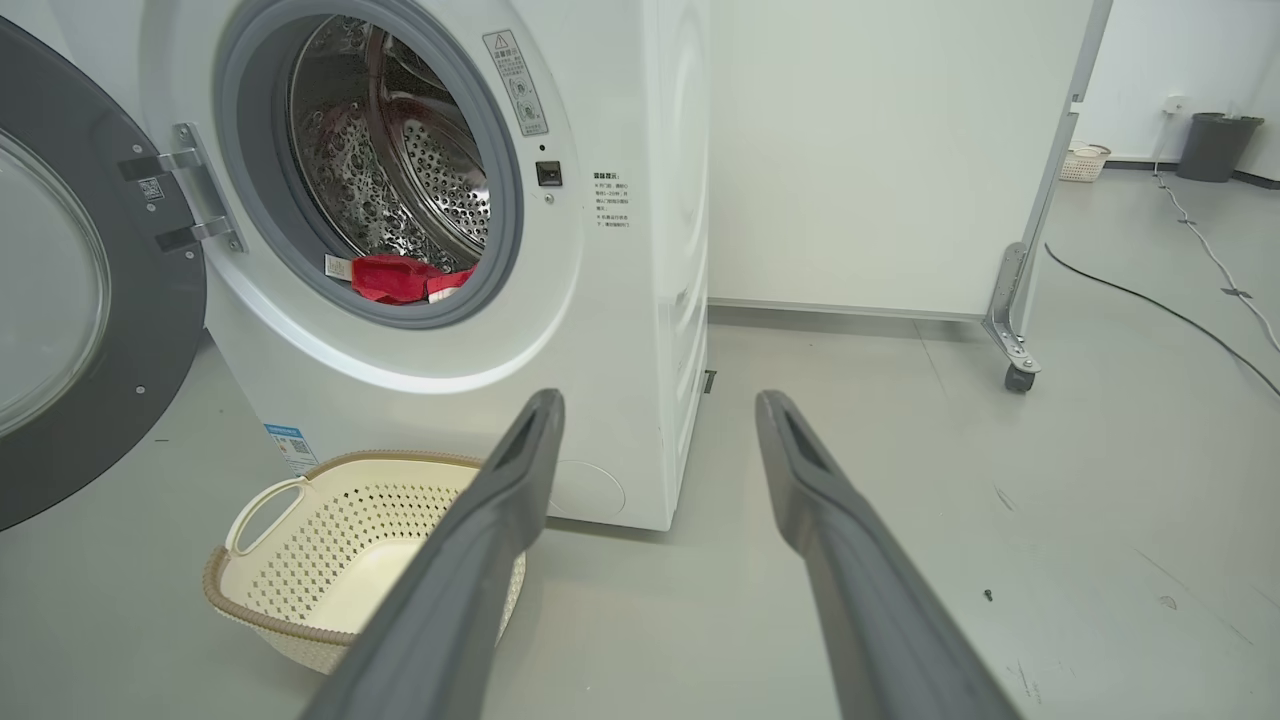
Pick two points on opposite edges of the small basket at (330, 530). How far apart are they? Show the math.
Physical span ≈ 23.7 cm
Edges: (257, 631), (387, 453)
Apparent span = √((387 − 257)² + (631 − 453)²) = 220 px
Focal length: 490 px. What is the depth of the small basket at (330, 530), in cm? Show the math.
Distance = focal length × physical span / apparent span = 490 × 23.7 / 220 = 52.8 cm
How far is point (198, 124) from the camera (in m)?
0.488
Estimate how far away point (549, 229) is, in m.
0.466
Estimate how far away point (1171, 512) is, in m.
0.647
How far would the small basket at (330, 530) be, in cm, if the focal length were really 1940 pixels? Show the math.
Distance = focal length × physical span / apparent span = 1940 × 23.7 / 220 = 209.0 cm
